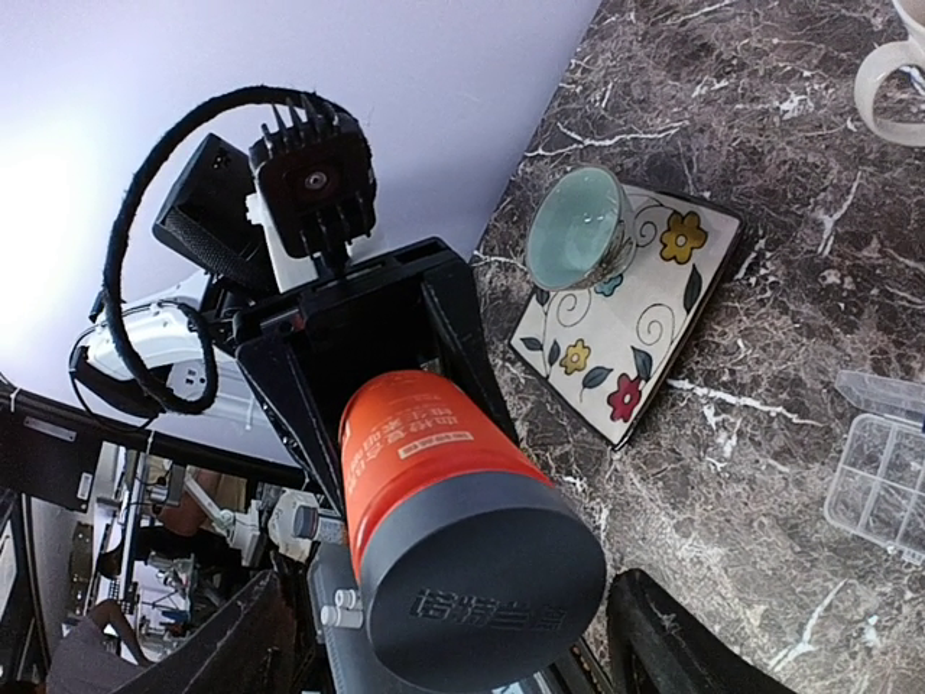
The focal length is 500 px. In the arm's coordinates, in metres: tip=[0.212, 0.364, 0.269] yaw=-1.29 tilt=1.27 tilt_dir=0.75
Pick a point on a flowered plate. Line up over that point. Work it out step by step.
Flowered plate: pixel (601, 343)
Going straight down, the gripper lands at: (451, 599)
Offset right in the image ~ -0.133 m, after correcting for the viewing angle (in raw pixels, the point is right of the landing spot)
Offset up in the image ~ 0.229 m
Image right, in the arm's axes = (cos(yaw), sin(yaw)) = (cos(-1.29), sin(-1.29)) = (0.277, -0.961)
Image up, in the arm's axes = (-sin(yaw), cos(yaw)) = (0.961, 0.277)
Move = offset right * image right + offset up * image up = -0.133 * (0.277, -0.961) + 0.229 * (0.961, 0.277) = (0.183, 0.191) m
Goal = tip + move = (0.212, 0.364) + (0.183, 0.191) = (0.395, 0.555) m
Distance to move = sqrt(0.183**2 + 0.191**2) = 0.265 m
Already lined up (within 0.02 m)? 0.265 >= 0.02, so no
